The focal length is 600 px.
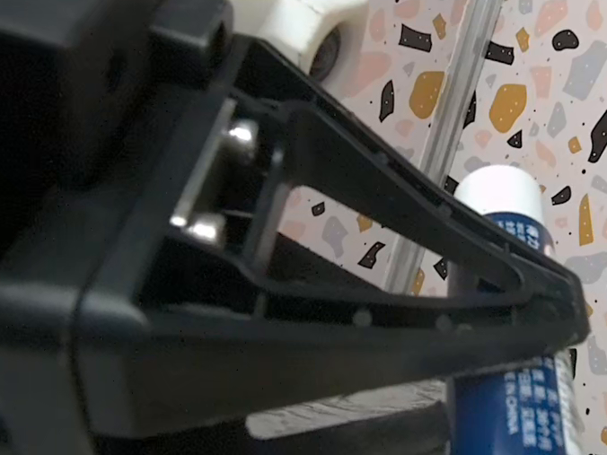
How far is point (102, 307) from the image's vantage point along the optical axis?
0.257 feet

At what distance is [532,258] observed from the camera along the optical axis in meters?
0.113

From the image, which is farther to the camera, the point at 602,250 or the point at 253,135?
the point at 602,250

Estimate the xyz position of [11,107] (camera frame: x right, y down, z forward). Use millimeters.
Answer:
(-30, -13, 82)

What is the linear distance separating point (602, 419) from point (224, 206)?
67.2 cm

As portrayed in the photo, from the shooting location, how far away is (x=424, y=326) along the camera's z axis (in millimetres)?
99

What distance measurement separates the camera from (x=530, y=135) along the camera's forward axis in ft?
2.428

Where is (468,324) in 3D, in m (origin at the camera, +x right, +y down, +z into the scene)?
(0.028, 0.016, 0.102)

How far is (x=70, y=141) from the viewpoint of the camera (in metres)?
0.084

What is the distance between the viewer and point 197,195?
9.3 cm

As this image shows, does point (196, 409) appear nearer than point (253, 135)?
Yes

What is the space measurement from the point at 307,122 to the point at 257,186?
15 mm

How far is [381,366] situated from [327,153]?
0.138 ft

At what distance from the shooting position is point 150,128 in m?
0.099

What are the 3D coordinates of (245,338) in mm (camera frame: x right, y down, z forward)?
(-6, 13, 82)

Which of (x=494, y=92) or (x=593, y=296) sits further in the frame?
(x=494, y=92)

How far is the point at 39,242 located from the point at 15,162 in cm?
1.0

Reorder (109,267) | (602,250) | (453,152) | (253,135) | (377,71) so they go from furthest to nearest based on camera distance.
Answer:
(453,152)
(377,71)
(602,250)
(253,135)
(109,267)

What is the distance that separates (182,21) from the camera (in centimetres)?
10.8

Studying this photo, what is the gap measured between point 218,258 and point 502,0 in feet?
2.627

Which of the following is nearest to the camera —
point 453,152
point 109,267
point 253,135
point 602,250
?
point 109,267

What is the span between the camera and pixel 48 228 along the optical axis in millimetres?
85

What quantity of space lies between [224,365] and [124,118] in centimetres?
3.7
